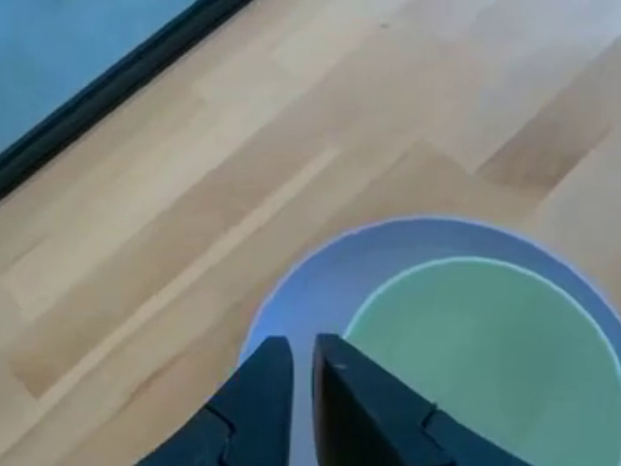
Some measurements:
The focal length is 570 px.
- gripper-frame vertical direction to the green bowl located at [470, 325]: Down.
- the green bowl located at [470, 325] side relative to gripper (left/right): Right.
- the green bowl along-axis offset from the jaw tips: 8 inches.
